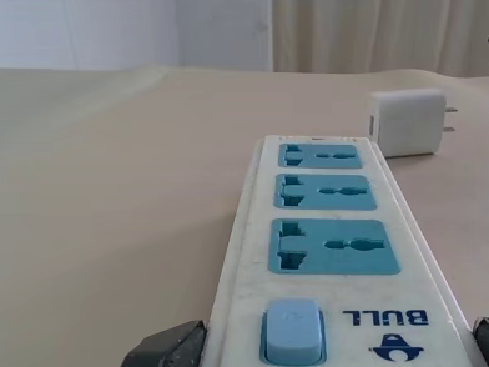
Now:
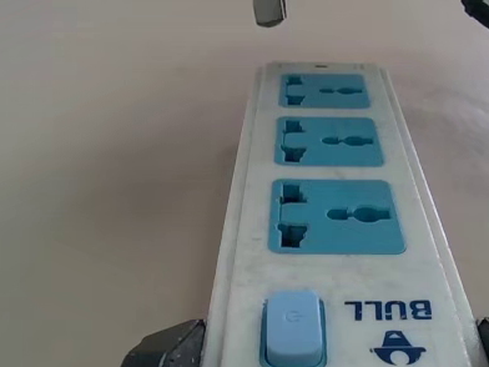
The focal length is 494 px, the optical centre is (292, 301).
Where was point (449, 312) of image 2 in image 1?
moved
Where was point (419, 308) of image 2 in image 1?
moved
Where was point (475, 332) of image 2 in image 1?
on the gripper
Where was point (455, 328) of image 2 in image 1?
moved
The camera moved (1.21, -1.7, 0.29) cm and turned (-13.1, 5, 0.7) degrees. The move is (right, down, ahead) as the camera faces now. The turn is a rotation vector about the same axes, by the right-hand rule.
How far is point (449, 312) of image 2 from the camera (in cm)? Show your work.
In image 1: it moved, so can't triangulate
Estimated depth ≈ 10.1 cm
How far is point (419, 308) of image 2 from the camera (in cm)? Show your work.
In image 1: it moved, so can't triangulate
Estimated depth ≈ 10.1 cm
